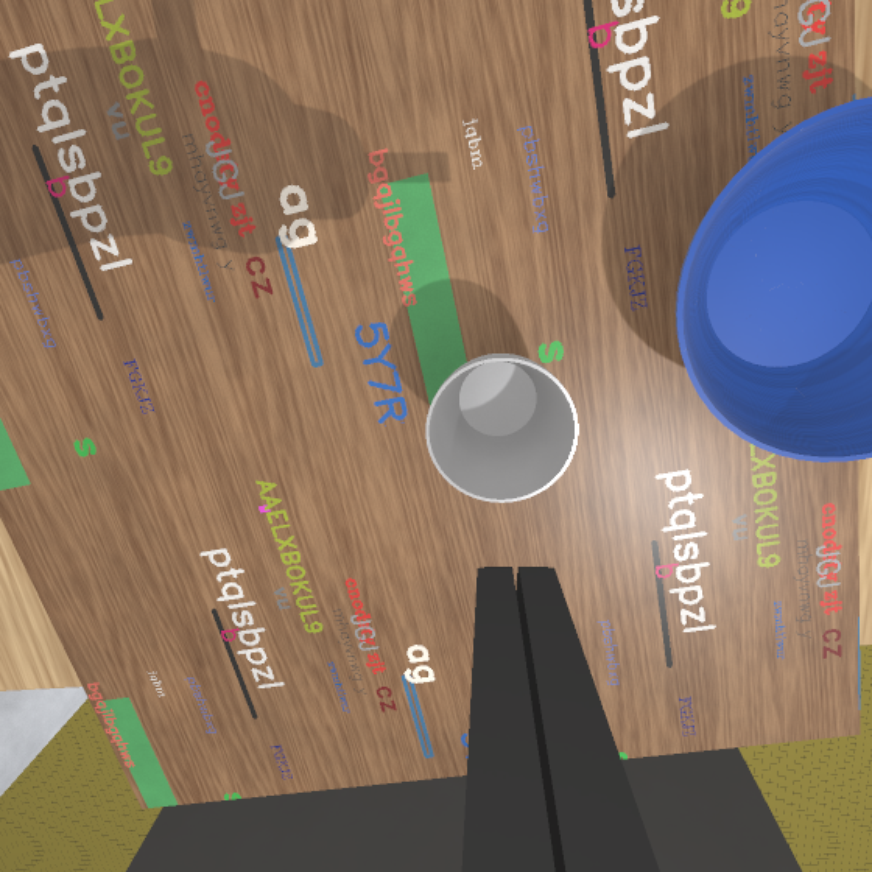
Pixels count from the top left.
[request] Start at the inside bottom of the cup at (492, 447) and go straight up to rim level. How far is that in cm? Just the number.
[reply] 5.2
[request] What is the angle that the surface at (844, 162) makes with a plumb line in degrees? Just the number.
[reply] 32
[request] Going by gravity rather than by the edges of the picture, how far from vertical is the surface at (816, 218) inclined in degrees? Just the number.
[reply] 90
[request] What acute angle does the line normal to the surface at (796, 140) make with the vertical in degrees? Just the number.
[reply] 69
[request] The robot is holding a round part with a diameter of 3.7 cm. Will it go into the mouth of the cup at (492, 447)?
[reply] Yes
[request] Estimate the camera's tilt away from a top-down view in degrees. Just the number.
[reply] 18
